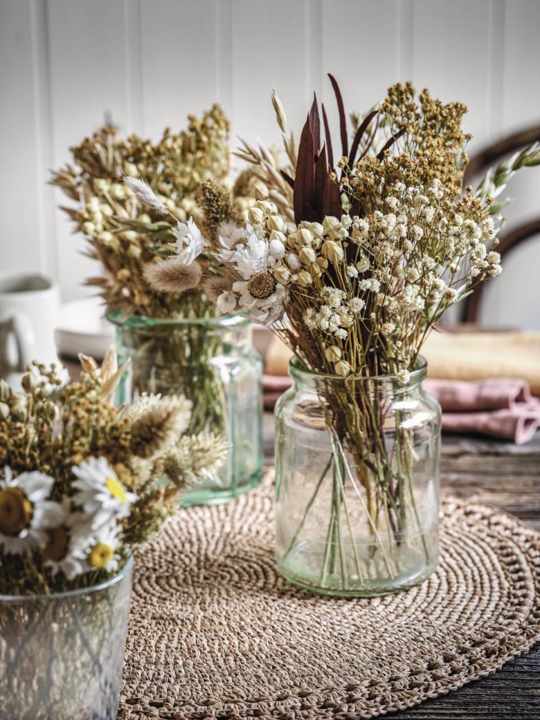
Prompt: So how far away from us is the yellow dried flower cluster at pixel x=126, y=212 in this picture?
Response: 0.922 m

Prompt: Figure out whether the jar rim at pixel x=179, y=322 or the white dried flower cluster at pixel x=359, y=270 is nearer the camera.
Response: The white dried flower cluster

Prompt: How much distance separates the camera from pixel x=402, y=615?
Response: 0.796 m

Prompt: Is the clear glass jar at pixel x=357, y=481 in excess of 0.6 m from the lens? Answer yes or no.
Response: Yes

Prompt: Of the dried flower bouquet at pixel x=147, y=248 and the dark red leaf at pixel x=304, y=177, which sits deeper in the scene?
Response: The dried flower bouquet

